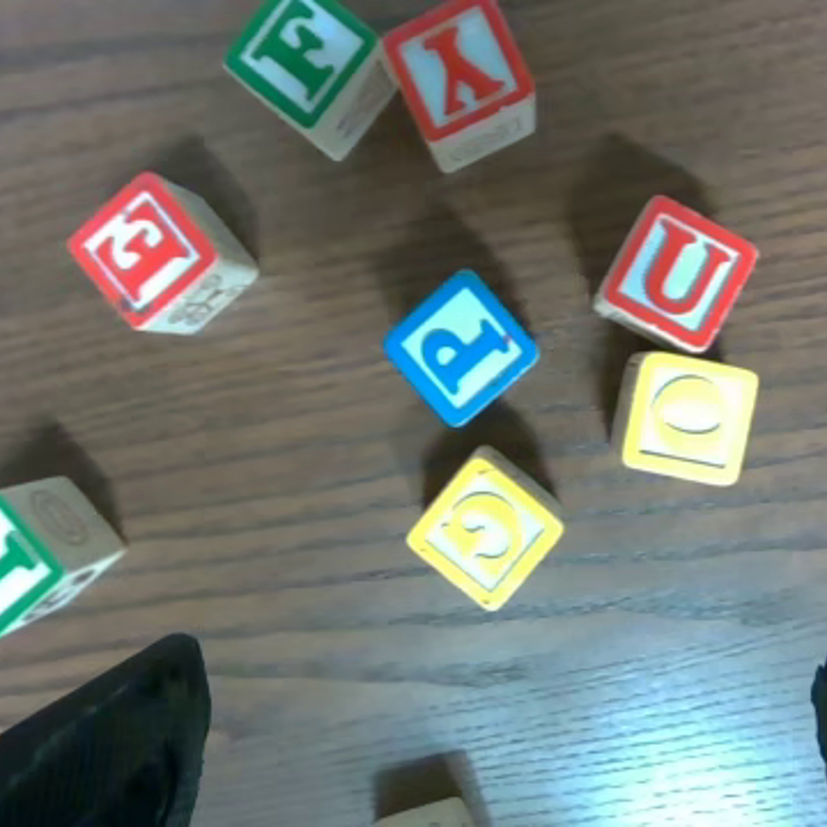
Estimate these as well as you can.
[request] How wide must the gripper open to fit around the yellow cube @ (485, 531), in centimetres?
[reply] Approx. 3.0 cm.
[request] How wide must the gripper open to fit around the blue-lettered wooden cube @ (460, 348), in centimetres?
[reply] Approx. 3.0 cm.
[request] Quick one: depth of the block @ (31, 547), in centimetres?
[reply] Approx. 19.7 cm.
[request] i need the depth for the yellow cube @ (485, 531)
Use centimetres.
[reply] Approx. 19.2 cm.
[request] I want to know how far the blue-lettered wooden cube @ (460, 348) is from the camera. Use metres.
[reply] Approx. 0.189 m.
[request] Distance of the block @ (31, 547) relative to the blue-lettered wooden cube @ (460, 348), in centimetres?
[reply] Approx. 12.6 cm.
